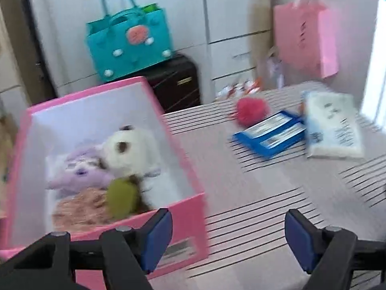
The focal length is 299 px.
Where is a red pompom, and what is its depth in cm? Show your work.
Pixel: (251, 110)
Opposite edges: (234, 118), (266, 102)
Span in pixels = sqrt((266 - 234)^2 + (118 - 102)^2) = 36 px
True span ≈ 6.6 cm
Distance from the camera = focal length * true span / span in pixels = 299 * 6.6 / 36 = 54.8 cm
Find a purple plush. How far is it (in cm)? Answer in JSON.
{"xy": [80, 171], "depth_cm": 39.8}
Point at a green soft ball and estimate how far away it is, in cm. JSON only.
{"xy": [122, 197], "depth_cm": 36.2}
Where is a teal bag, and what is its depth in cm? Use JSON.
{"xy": [128, 35], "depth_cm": 94.1}
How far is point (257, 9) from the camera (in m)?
1.338
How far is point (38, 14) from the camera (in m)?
0.891
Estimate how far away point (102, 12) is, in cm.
101.9
